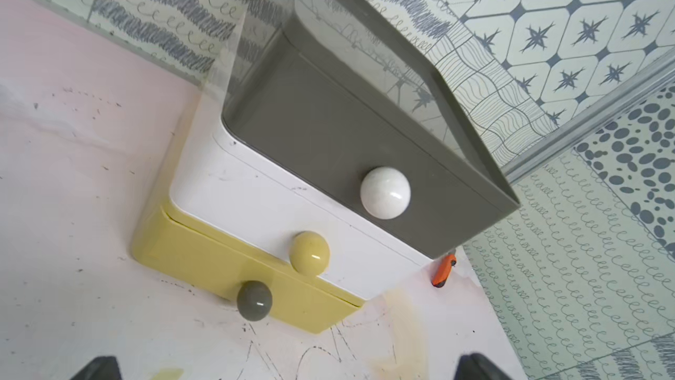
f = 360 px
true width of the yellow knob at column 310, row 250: 1 inch.
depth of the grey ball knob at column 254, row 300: 11 inches.
